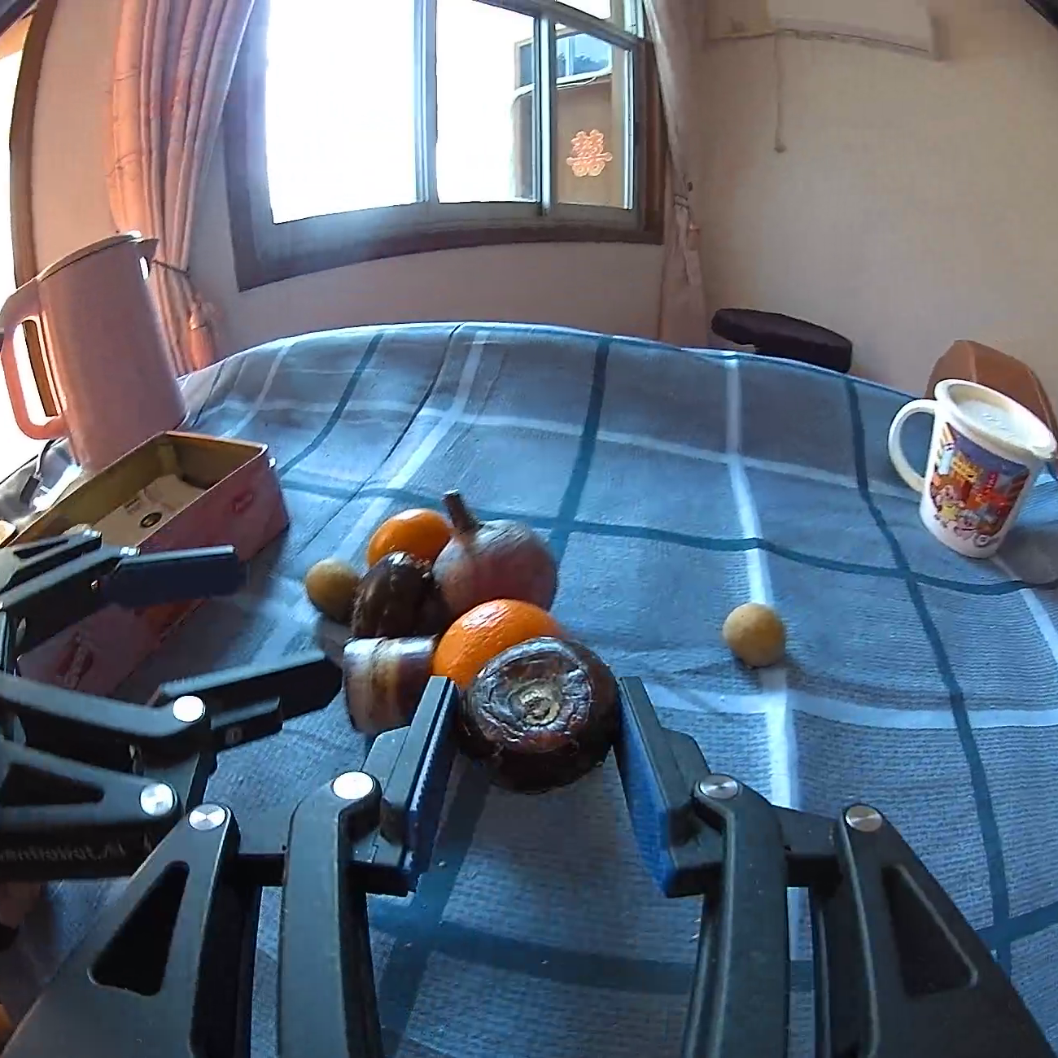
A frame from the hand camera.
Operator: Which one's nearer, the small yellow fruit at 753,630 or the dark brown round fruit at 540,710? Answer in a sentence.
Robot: It looks like the dark brown round fruit is nearer.
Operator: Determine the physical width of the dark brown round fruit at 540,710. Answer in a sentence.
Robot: I'd put it at 34 mm.
